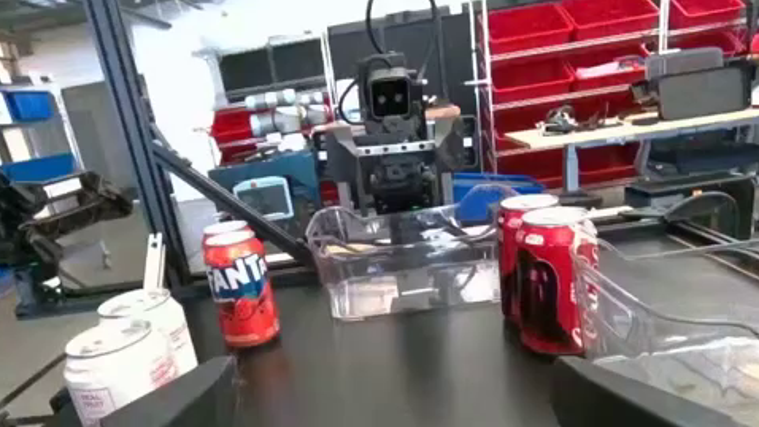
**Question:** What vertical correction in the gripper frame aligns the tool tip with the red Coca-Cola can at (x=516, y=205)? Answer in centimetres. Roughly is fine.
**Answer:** down by 5

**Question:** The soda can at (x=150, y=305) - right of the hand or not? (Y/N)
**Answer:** N

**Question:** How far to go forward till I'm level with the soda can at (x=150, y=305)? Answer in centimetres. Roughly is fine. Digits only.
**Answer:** 26

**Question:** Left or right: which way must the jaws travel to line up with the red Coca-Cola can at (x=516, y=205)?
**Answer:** right

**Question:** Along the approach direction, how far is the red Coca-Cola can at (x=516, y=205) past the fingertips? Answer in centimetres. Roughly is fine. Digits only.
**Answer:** 40

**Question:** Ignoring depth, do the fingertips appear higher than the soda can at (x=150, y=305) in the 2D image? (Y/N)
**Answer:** N

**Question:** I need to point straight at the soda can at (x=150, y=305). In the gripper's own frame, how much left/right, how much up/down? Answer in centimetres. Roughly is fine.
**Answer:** left by 16, down by 9

